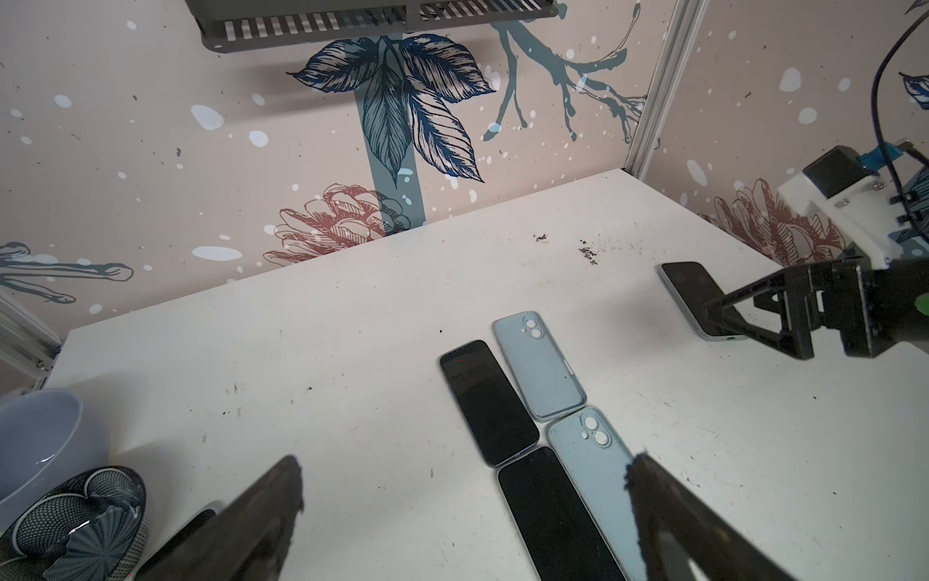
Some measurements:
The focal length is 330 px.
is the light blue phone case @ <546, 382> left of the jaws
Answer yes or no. No
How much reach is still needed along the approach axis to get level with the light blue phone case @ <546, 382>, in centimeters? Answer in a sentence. Measured along the approach axis, the fingertips are short of the light blue phone case @ <546, 382> by 26.7 centimeters.
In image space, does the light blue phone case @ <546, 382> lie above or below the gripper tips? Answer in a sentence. The light blue phone case @ <546, 382> appears above the gripper tips in the image.
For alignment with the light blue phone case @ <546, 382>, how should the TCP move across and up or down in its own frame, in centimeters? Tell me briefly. Shift 11.5 centimeters right and 21.4 centimeters down.
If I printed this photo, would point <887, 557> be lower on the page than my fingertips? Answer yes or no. Yes.
